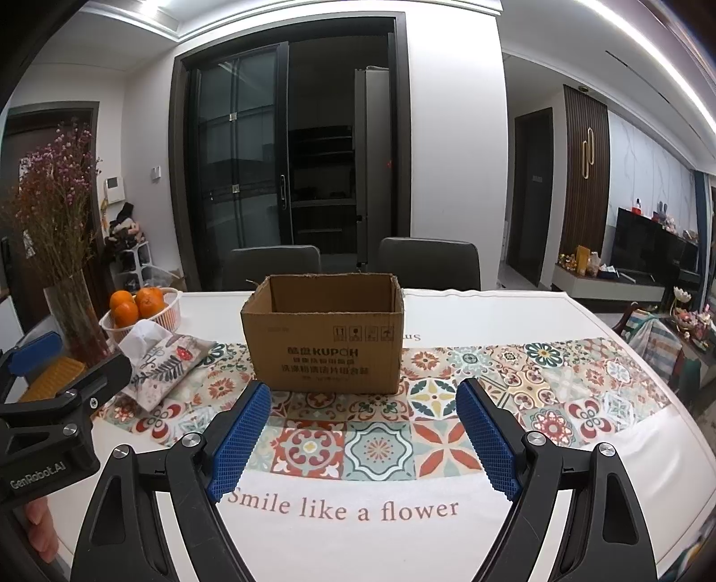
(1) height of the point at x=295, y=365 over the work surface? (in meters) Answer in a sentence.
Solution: Its height is 0.062 m.
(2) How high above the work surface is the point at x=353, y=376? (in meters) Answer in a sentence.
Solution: It's 0.042 m up.
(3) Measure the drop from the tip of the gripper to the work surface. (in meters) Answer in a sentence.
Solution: The drop is 0.227 m.
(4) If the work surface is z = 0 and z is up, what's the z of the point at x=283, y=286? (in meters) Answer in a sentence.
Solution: Its height is 0.130 m.
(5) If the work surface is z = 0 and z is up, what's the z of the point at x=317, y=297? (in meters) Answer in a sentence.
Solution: It's 0.107 m up.
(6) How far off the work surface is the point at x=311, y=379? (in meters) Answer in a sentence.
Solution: It's 0.033 m up.
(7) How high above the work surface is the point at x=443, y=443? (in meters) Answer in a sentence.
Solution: It's 0.000 m up.
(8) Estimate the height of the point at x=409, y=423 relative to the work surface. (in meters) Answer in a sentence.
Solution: Its height is 0.000 m.
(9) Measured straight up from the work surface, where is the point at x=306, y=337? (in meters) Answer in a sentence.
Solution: Its height is 0.114 m.
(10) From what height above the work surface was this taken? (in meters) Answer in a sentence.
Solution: The camera is at 0.318 m.
